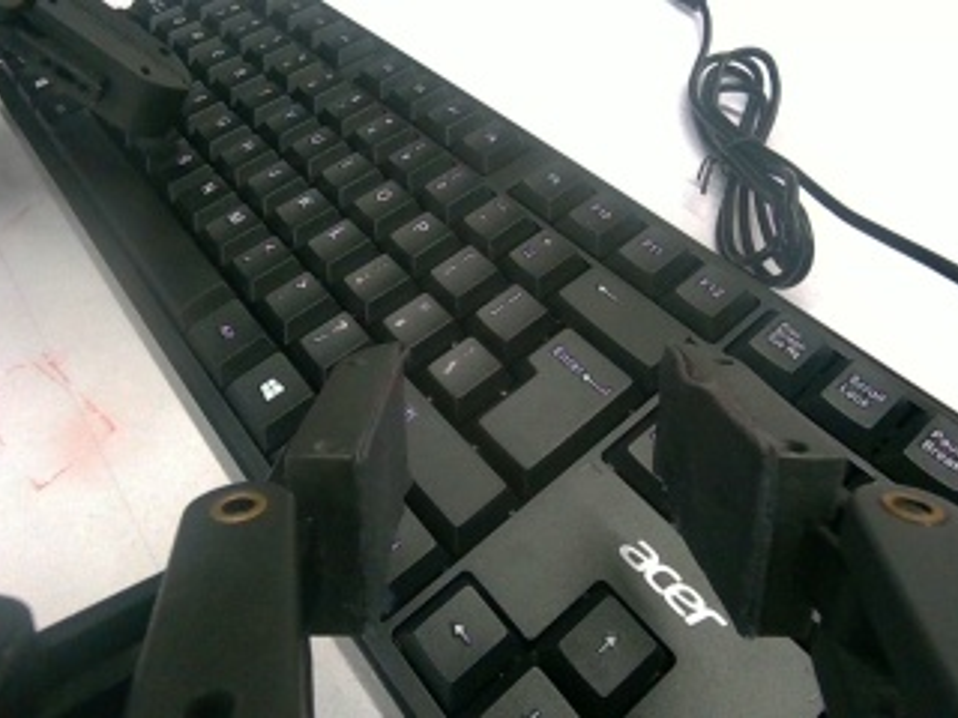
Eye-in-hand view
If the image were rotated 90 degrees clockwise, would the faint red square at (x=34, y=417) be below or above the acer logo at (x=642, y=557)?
above

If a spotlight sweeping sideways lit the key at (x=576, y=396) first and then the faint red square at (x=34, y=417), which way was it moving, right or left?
left

